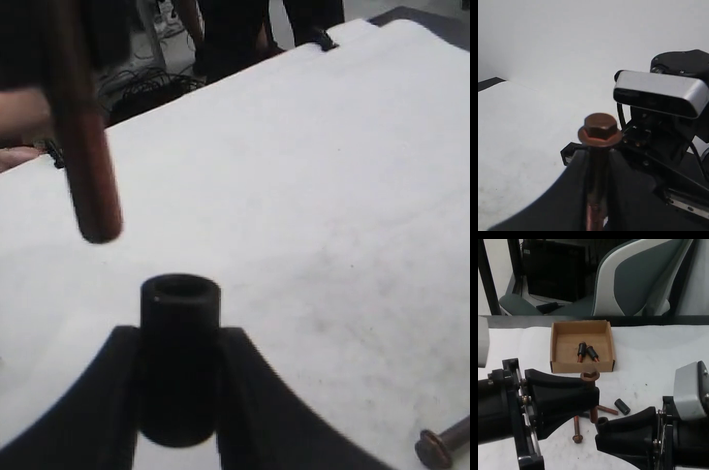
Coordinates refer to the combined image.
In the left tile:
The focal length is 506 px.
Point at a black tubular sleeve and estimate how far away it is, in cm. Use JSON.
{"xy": [180, 309], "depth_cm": 10.4}
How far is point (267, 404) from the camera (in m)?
0.08
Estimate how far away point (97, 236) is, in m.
0.11
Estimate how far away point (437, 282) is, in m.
0.36
